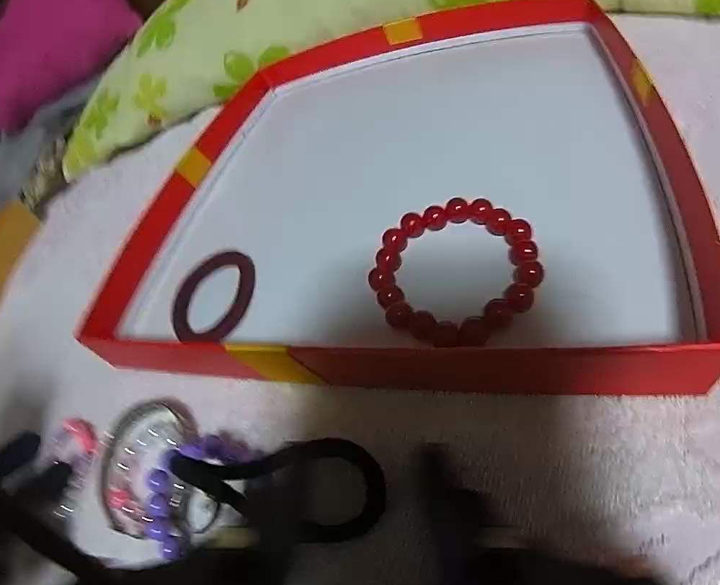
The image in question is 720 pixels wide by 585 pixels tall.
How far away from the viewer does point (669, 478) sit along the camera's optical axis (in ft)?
0.303

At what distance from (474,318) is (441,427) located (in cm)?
3.7

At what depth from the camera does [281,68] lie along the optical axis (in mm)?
333

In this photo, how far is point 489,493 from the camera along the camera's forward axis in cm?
11.2

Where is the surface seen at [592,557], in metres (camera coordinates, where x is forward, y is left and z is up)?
(0.089, -0.062, -0.068)

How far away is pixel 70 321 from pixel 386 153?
0.253 meters

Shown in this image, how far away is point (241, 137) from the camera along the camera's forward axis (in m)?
0.313

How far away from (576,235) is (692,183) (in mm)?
49

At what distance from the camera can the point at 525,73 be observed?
226mm

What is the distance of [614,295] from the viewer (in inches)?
5.11

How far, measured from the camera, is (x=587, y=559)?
9.0cm

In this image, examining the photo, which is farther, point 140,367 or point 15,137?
point 15,137

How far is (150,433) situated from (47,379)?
0.145 meters

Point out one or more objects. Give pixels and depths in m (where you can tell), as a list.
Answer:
- dark ring (212,295)
- red bead bracelet (455,270)
- red box (496,369): 0.115 m
- black hair tie (323,490)
- purple bead bracelet (179,494)

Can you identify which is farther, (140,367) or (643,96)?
(140,367)

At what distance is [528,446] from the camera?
0.116m

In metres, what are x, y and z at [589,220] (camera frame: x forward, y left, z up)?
(0.150, -0.086, 0.029)

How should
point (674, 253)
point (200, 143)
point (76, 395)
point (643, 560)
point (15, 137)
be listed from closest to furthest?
1. point (643, 560)
2. point (674, 253)
3. point (76, 395)
4. point (200, 143)
5. point (15, 137)
